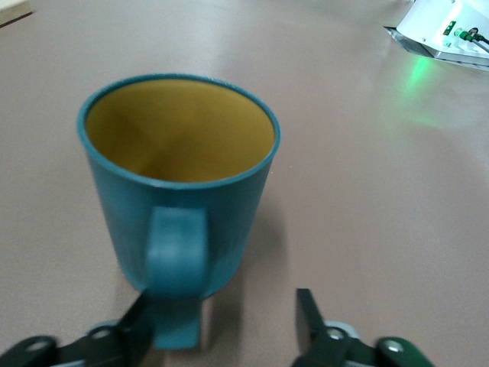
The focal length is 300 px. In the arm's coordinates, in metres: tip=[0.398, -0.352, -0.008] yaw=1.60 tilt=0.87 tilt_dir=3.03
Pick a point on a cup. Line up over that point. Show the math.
Cup: pixel (180, 147)
Spot straight below the gripper: (227, 300)
Error right in the image ≈ -0.035 m
Error up in the image ≈ 0.064 m
Image right, in the arm's axes = (cos(yaw), sin(yaw)) = (cos(1.60), sin(1.60)) = (-0.029, 1.000)
Image up, in the arm's axes = (-sin(yaw), cos(yaw)) = (-1.000, -0.029)
Move = error right · image right + error up · image up = -0.035 · (-0.029, 1.000) + 0.064 · (-1.000, -0.029) = (-0.063, -0.037) m
New position = tip + move = (0.398, -0.352) + (-0.063, -0.037) = (0.335, -0.389) m
Length of the move = √((-0.063)² + (-0.037)²) = 0.073 m
Already lined up (within 0.02 m)? 0.073 ≥ 0.02, so no
